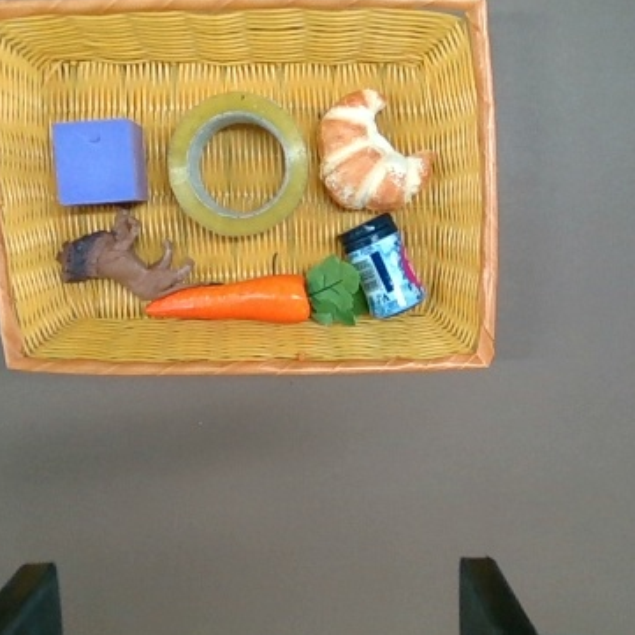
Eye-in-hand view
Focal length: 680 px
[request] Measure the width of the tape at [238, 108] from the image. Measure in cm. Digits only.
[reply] 10.9
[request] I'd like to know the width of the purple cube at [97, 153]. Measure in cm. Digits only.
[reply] 6.6
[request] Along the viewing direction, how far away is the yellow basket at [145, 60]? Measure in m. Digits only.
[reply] 0.557
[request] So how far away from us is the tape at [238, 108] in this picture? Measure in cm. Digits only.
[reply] 54.0
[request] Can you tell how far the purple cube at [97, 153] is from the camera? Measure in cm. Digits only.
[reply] 51.8
